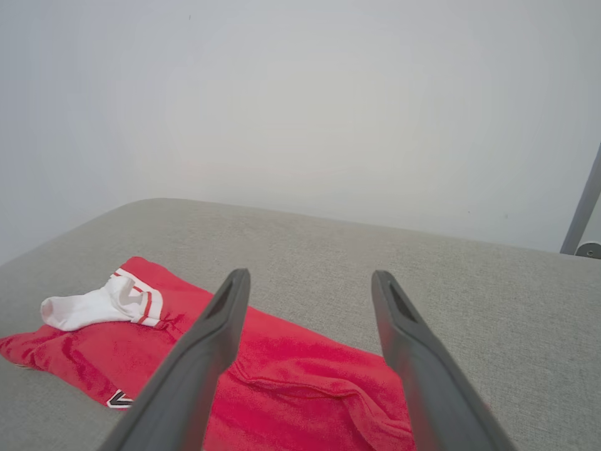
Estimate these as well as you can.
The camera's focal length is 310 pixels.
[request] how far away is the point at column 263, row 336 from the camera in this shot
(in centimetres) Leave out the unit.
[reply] 26.4
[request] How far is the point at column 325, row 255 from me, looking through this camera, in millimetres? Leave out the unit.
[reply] 393
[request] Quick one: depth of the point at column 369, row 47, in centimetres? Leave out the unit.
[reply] 51.7
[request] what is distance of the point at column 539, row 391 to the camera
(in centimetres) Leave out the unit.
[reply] 21.8
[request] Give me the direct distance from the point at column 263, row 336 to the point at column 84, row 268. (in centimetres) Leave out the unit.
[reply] 33.7
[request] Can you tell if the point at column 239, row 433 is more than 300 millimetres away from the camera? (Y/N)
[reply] N.
